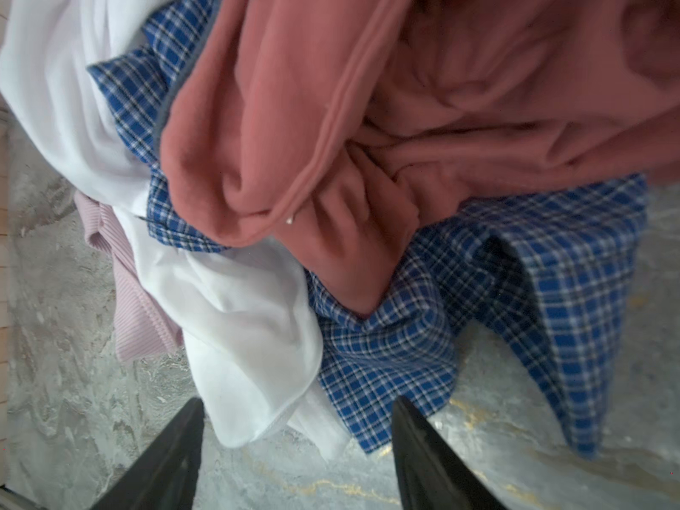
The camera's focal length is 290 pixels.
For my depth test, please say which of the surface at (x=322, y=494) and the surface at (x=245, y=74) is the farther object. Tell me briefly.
The surface at (x=322, y=494) lies farther out.
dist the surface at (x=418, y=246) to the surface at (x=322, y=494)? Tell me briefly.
About 14.0 cm apart.
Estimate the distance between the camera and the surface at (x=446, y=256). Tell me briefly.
I'd say 13.3 cm.
